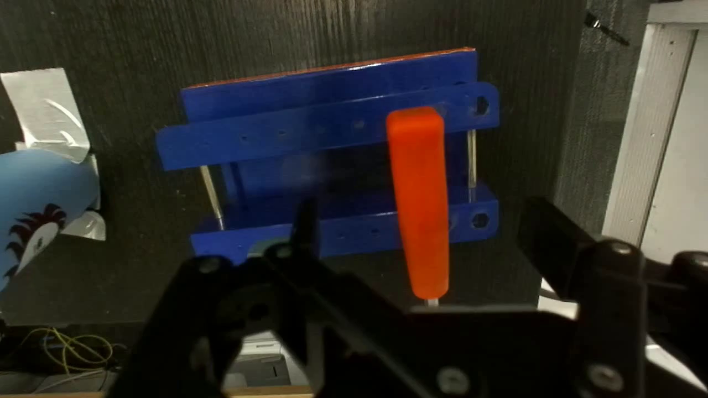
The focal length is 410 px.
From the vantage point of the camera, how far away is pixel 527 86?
27.6 centimetres

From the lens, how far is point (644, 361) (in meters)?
0.07

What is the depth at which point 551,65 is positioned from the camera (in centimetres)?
27.0

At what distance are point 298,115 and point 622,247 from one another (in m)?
0.17

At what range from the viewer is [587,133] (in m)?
1.11

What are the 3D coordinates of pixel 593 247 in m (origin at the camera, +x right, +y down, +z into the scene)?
(0.073, 0.014, 0.125)

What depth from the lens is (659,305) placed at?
11.5 cm

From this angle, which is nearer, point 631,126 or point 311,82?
point 311,82

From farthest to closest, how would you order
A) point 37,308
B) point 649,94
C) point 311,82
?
point 649,94
point 37,308
point 311,82

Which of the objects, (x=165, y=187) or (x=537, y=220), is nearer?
(x=537, y=220)

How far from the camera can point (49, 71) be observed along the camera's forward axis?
0.28 m

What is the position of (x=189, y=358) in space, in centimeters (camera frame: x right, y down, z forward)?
(-3.2, 3.0, 7.8)

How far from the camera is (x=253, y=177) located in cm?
29.4

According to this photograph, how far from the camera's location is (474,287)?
33.2 cm

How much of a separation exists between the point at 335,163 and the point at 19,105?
0.23 metres

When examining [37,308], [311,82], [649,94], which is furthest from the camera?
[649,94]

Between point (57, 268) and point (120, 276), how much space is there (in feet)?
0.17

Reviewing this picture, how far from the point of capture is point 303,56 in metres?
0.27

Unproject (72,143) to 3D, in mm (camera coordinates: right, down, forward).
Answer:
(-207, -42, 297)

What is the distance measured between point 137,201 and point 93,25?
125 millimetres

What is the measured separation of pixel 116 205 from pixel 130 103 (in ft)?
0.27

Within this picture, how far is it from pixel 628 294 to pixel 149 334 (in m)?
0.10

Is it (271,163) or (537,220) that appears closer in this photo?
(537,220)
